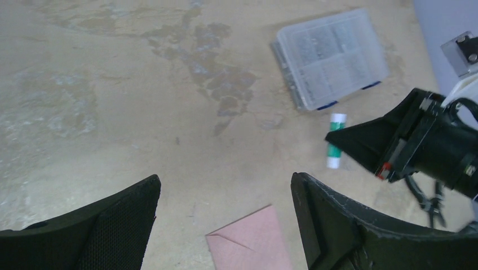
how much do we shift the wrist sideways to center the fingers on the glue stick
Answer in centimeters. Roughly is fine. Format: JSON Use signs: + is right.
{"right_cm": 14}
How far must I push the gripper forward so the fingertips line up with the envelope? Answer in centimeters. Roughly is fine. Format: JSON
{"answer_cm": 4}
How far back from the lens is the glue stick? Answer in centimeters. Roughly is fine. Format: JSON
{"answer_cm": 33}
